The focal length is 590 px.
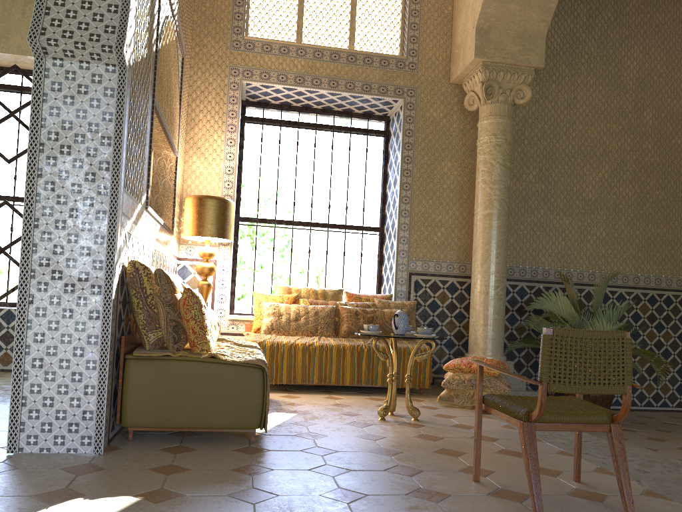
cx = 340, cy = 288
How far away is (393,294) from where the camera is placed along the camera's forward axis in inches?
406

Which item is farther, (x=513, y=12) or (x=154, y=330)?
(x=513, y=12)

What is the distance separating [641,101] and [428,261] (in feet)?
17.1

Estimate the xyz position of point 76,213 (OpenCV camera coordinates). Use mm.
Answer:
(-2088, -600, 4664)

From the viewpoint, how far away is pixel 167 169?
27.6ft

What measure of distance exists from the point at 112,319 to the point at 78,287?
353 mm

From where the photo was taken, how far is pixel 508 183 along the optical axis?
9.72m

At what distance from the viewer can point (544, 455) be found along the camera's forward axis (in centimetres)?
544

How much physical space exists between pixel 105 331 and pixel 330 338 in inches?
188

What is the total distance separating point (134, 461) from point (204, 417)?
0.76 meters

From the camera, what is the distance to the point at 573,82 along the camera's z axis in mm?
10918

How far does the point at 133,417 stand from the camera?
5063mm

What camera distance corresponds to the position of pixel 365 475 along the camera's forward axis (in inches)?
177

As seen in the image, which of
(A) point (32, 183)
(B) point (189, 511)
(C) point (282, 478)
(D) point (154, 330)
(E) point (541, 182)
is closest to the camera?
(B) point (189, 511)

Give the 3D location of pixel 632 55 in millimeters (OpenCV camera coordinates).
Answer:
(5505, -4416, 11141)

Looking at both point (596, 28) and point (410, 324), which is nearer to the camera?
point (410, 324)

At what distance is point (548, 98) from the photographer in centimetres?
1083

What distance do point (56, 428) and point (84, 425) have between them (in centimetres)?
20

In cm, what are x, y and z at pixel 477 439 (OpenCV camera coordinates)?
(103, 113, 446)

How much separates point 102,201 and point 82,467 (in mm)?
2036

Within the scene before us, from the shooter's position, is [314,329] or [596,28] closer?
[314,329]

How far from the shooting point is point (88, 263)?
4.67 metres

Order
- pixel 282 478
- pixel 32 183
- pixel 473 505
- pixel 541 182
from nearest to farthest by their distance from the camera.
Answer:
pixel 473 505 → pixel 282 478 → pixel 32 183 → pixel 541 182
